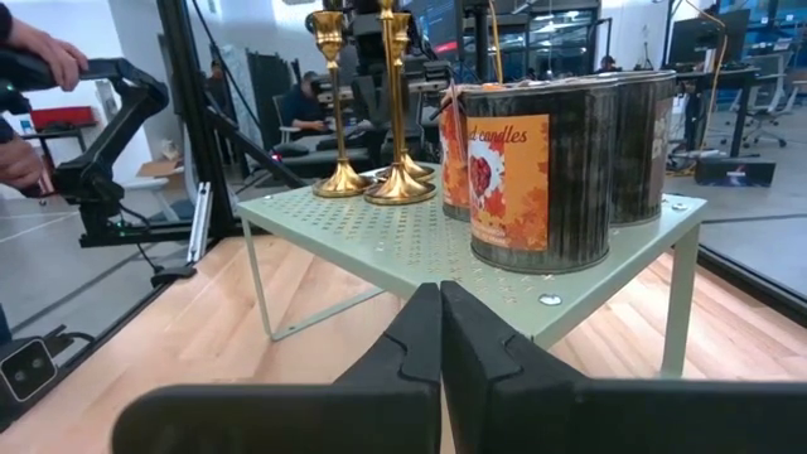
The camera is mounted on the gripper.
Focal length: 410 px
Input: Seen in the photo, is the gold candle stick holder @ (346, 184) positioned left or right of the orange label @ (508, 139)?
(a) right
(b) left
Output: b
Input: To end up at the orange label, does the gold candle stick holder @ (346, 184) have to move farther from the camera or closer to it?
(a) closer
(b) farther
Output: a
